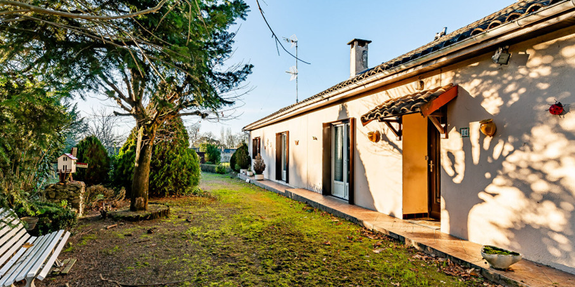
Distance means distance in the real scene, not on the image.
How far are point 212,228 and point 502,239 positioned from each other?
5003mm

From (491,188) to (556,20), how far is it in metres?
2.36

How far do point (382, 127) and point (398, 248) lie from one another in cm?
299

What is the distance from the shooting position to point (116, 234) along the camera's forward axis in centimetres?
547

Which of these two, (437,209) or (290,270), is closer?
(290,270)

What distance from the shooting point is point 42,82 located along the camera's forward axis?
3618mm

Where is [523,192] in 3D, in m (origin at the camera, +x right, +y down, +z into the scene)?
(3.20, 0.66, 4.05)

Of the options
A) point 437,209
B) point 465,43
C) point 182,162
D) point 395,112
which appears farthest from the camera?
point 182,162

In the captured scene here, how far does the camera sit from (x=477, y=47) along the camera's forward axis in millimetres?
4303

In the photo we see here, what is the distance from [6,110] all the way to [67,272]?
7.06 feet

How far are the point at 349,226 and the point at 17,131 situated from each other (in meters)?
5.73

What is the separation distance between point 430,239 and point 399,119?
8.41 ft

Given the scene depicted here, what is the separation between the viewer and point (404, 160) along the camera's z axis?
6.30m

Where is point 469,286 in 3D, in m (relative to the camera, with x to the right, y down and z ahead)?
(2.14, 1.69, 3.50)

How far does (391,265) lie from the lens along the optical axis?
4.11m

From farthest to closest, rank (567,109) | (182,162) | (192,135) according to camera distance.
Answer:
1. (192,135)
2. (182,162)
3. (567,109)

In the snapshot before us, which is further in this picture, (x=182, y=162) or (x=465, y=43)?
(x=182, y=162)

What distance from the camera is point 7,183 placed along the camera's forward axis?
3.82 m

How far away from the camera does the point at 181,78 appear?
5.51 meters

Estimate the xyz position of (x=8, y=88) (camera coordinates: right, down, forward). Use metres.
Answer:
(-3.03, -0.60, 2.99)

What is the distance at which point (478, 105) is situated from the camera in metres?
4.69

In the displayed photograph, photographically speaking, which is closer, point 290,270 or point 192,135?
point 290,270

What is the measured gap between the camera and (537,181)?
12.8 feet
